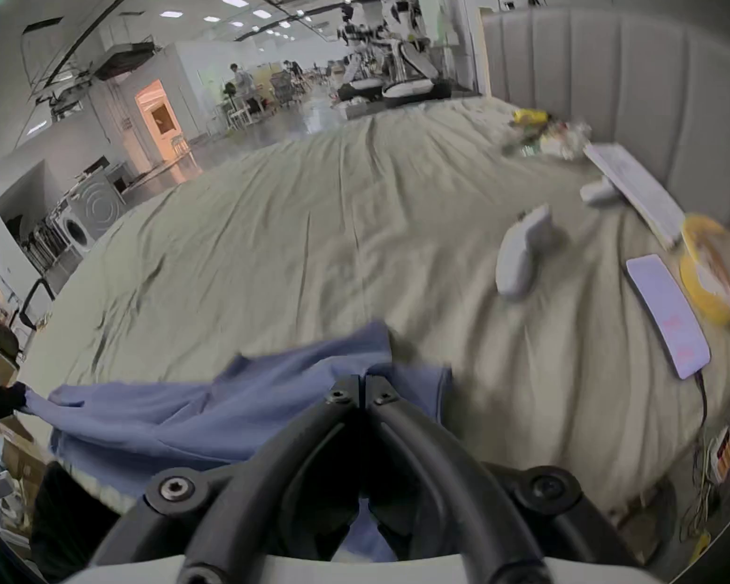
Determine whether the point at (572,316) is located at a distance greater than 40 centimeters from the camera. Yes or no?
No.
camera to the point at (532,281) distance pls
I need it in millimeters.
It's roughly 265 millimeters from the lens.
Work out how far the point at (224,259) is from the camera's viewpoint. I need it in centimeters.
Roughly 43.0 centimeters from the viewpoint.
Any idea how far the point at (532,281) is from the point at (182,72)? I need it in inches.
Around 310.8 inches, point to point.
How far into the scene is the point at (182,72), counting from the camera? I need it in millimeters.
I'd estimate 3911 millimeters.
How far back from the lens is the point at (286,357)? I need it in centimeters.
Close to 26.8 centimeters.
